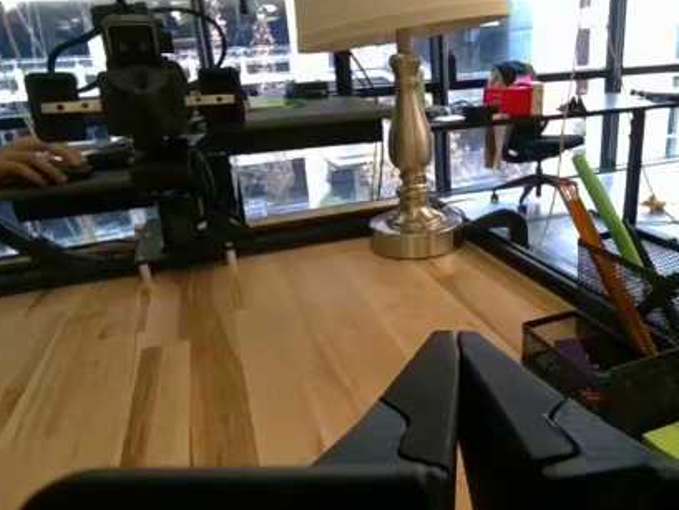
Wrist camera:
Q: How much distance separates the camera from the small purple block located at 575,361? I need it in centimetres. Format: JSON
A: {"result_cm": 39.6}
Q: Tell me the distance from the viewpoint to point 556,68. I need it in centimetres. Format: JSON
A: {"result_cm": 392.9}
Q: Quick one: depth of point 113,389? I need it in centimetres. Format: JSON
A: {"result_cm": 46.6}
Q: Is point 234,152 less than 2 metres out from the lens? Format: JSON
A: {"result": true}
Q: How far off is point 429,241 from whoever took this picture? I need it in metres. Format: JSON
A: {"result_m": 0.675}
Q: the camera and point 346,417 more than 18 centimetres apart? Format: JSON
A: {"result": true}
